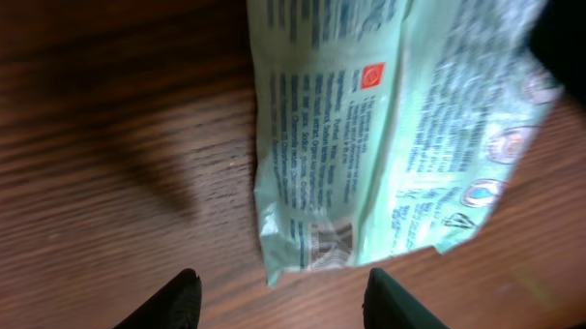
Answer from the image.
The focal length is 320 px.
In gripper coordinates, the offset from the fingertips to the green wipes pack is 3.4 cm to the right, 5.6 cm up and 1.1 cm forward.
